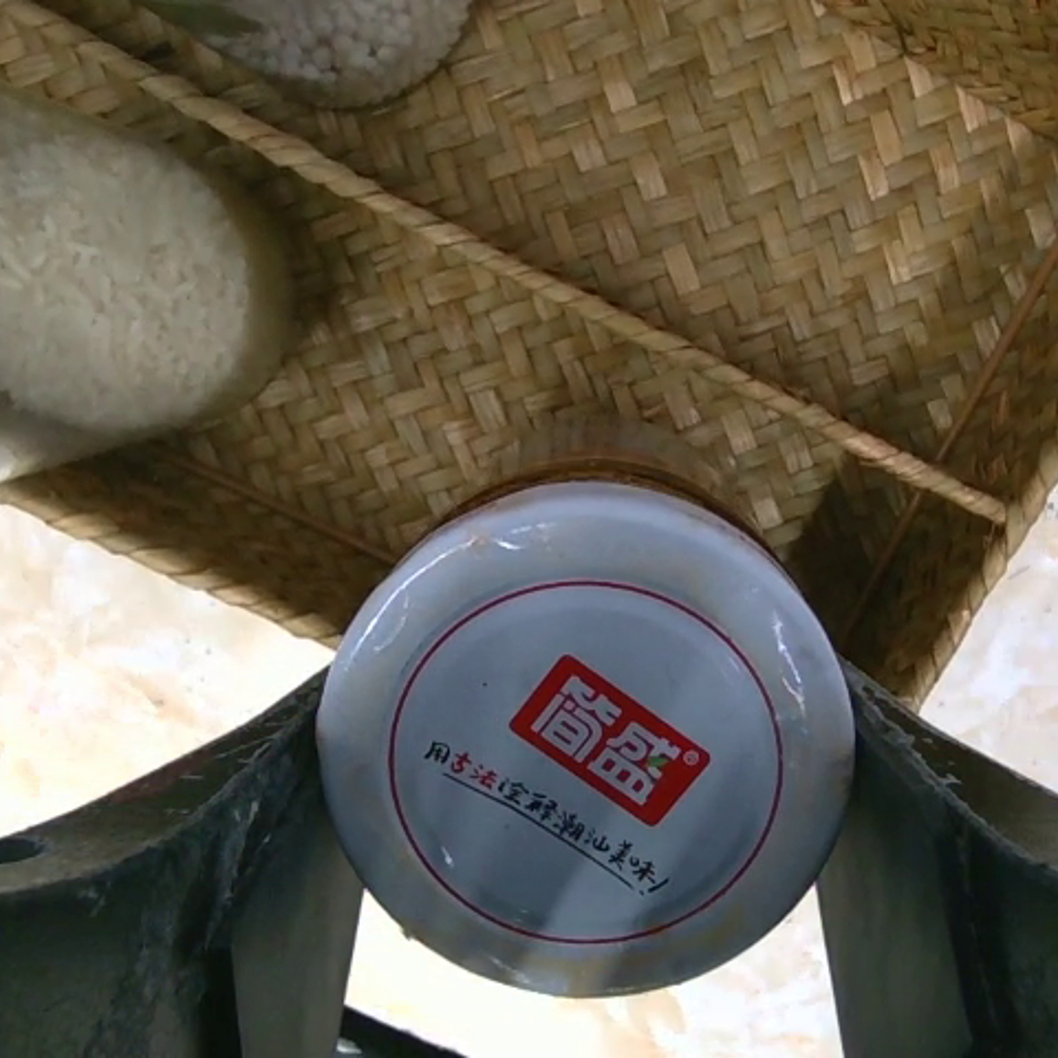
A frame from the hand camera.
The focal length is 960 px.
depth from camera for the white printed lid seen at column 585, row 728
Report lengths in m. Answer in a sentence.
The white printed lid seen at column 585, row 728 is at a depth of 0.105 m.

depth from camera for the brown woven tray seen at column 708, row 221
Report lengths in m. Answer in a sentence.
The brown woven tray seen at column 708, row 221 is at a depth of 0.228 m.

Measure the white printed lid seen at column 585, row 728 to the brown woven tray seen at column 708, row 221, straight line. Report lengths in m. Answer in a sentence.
A string stretched from the white printed lid seen at column 585, row 728 to the brown woven tray seen at column 708, row 221 would measure 0.158 m.

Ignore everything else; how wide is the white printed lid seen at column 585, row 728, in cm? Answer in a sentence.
The white printed lid seen at column 585, row 728 is approximately 6.0 cm in width.

